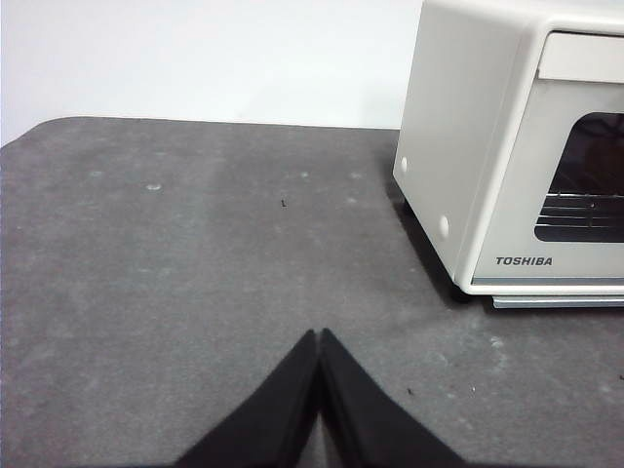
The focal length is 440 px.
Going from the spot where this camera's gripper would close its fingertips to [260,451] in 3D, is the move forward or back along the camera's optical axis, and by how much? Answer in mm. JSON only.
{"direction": "back", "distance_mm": 53}

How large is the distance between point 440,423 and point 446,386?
0.029m

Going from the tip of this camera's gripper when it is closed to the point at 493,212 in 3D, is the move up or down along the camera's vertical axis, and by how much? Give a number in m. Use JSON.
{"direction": "up", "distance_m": 0.044}

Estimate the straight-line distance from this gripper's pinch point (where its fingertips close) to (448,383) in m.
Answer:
0.189

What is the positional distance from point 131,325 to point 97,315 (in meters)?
0.028

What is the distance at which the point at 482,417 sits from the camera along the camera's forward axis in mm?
261

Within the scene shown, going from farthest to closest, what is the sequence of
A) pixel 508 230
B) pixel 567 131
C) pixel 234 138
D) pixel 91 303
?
1. pixel 234 138
2. pixel 91 303
3. pixel 508 230
4. pixel 567 131

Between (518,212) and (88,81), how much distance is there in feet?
2.103

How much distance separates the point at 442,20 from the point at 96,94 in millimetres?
543

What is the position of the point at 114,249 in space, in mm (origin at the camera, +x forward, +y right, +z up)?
(383, -176, -13)

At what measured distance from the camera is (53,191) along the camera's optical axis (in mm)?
467

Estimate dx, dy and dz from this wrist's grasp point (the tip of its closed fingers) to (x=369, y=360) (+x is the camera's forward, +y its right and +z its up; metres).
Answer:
(0.170, 0.032, -0.053)

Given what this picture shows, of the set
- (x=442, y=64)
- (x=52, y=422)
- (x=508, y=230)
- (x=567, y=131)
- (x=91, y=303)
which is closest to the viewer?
(x=52, y=422)

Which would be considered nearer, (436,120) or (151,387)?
(151,387)

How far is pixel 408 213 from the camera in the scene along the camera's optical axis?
479 millimetres

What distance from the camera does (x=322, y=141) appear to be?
26.06 inches

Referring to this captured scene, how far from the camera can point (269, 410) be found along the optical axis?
0.081m

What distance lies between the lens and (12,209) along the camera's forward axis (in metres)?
0.431

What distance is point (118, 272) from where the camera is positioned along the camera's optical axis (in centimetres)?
35.4

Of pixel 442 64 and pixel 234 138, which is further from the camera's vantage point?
pixel 234 138

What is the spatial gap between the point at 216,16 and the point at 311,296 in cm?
48.0

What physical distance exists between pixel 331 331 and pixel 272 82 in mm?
484

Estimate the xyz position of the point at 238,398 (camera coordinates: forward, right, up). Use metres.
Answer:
(0.260, -0.047, -0.096)

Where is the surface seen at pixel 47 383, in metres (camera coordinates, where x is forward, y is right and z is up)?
(0.259, -0.158, -0.087)

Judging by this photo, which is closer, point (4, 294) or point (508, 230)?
point (508, 230)

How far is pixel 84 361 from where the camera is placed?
275 millimetres

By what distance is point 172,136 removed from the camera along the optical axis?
63.9 cm
